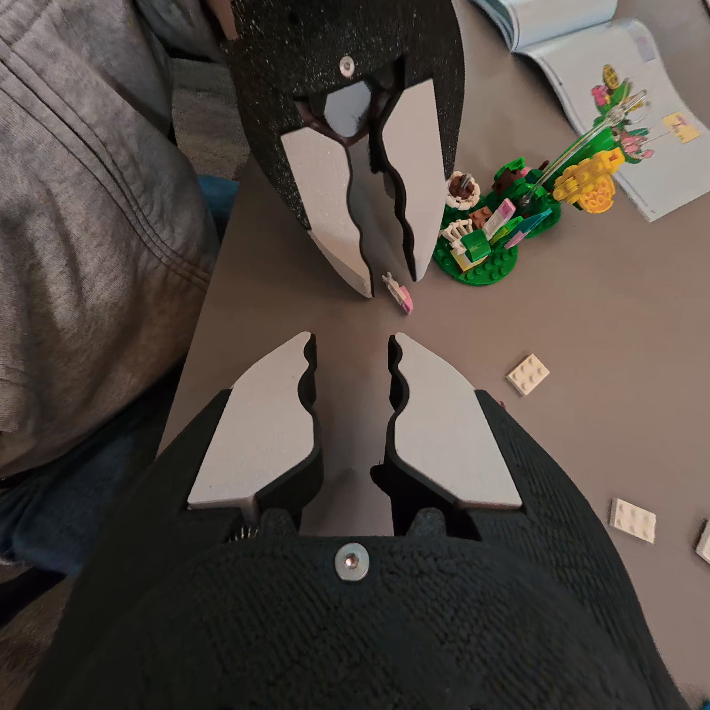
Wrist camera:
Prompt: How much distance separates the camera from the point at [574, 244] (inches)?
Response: That's 8.7 inches.

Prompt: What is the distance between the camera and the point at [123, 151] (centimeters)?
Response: Depth: 17.3 centimeters.

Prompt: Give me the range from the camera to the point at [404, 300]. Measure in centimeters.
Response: Somewhere near 18.5 centimeters.

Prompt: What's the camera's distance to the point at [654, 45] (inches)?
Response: The depth is 10.8 inches.

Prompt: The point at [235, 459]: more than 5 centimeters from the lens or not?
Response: yes

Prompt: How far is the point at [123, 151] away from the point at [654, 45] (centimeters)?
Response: Estimated: 45.4 centimeters.

